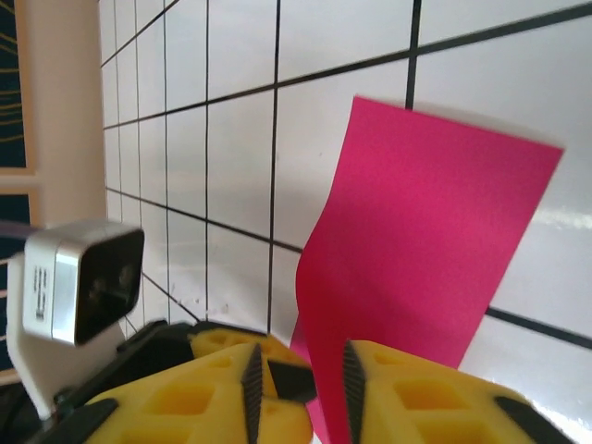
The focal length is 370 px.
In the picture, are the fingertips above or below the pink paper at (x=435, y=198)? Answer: Below
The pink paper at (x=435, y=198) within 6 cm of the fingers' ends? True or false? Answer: False
